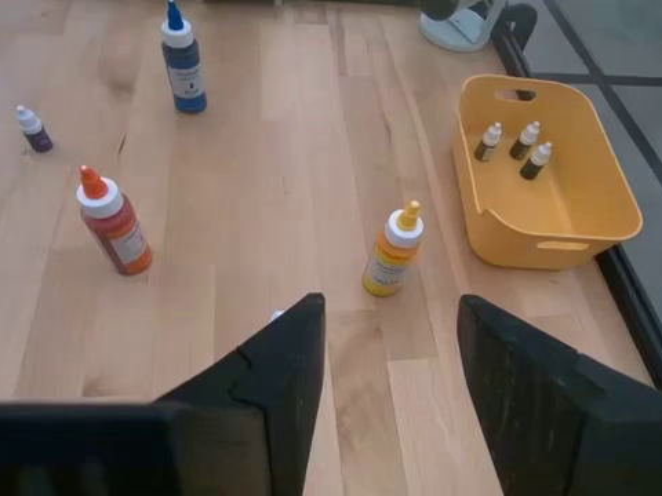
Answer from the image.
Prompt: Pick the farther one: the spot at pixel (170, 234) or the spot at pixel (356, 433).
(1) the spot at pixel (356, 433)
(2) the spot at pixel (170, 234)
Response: (2) the spot at pixel (170, 234)

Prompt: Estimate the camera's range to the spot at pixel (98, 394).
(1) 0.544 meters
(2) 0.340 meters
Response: (2) 0.340 meters

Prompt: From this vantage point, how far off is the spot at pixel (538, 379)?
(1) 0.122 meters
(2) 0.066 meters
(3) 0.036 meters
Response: (2) 0.066 meters

